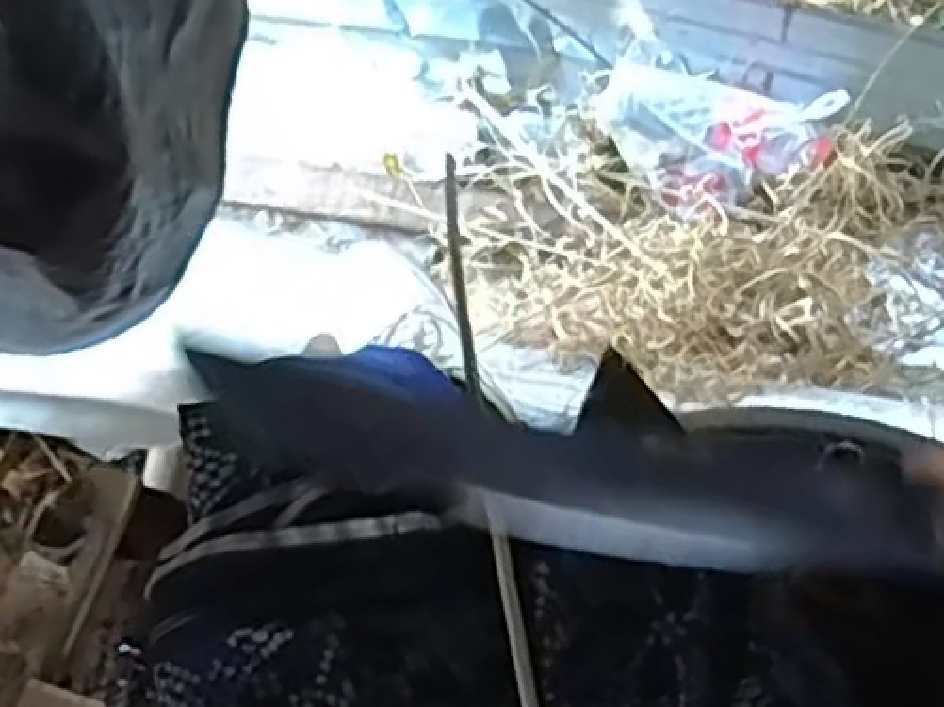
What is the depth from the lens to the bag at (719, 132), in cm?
107.5
